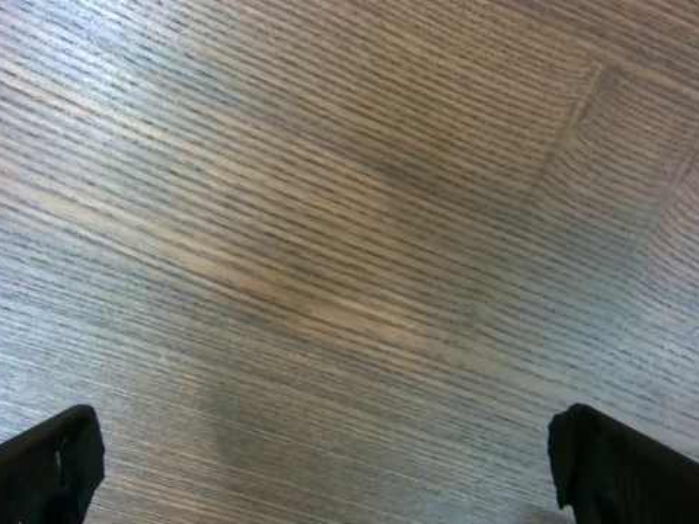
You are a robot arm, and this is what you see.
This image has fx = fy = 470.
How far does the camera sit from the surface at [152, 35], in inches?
4.7 inches
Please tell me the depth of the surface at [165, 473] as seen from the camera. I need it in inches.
5.7 inches
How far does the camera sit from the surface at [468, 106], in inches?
5.0 inches
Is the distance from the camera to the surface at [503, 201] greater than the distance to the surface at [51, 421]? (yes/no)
Yes
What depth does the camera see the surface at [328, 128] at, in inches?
5.0 inches
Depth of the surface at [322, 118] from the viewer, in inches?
5.0 inches
